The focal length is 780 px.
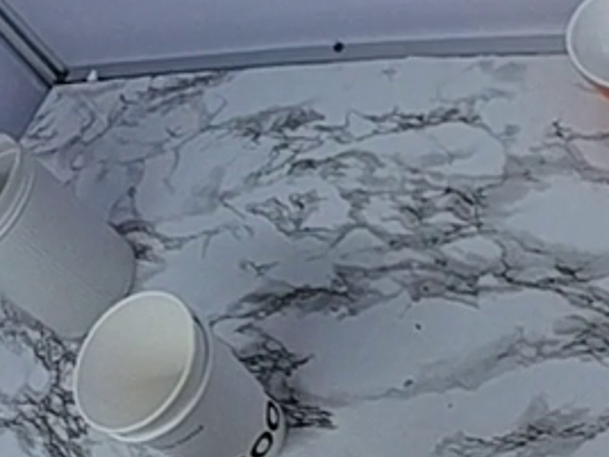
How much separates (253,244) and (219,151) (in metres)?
0.12

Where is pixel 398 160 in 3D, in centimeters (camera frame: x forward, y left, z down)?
(59.7, -7.2, -5.2)

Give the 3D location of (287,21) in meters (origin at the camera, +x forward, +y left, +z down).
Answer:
(0.734, 0.018, -0.197)

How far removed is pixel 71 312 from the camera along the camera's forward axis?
2.079ft

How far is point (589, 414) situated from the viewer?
418mm

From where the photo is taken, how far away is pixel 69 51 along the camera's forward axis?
3.086 feet

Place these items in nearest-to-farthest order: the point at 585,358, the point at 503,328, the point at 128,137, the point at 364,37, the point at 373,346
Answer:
the point at 585,358, the point at 503,328, the point at 373,346, the point at 364,37, the point at 128,137

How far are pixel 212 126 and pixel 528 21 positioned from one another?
1.004 feet

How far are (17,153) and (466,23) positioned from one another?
0.38 m

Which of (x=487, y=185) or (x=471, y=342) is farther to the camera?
(x=487, y=185)

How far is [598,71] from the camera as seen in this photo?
1.628 feet

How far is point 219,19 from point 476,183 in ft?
1.17

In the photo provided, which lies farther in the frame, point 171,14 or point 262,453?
point 171,14

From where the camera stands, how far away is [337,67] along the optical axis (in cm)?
69.5

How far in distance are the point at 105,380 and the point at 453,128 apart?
318 mm

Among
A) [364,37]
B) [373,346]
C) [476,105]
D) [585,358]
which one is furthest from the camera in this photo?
[364,37]

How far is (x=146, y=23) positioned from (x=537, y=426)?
1.978 feet

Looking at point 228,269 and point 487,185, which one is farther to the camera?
point 228,269

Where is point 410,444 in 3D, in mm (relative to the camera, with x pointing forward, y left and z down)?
(462, -63, 131)

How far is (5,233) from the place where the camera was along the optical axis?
563mm

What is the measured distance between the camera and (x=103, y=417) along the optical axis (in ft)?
1.39

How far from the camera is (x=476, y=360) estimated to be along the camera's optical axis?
0.47 metres

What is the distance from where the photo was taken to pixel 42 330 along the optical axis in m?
0.69
